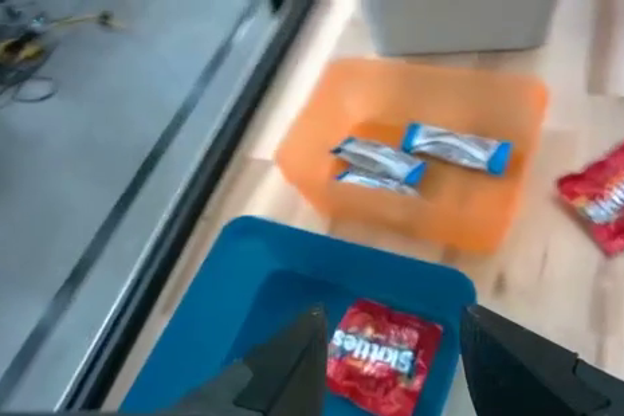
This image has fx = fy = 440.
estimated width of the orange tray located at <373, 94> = 135 millimeters
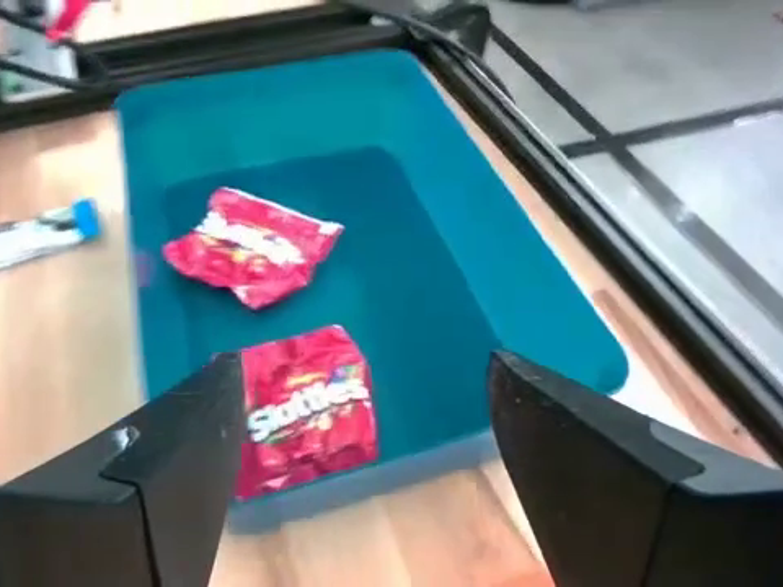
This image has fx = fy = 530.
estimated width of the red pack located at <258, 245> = 71 millimeters
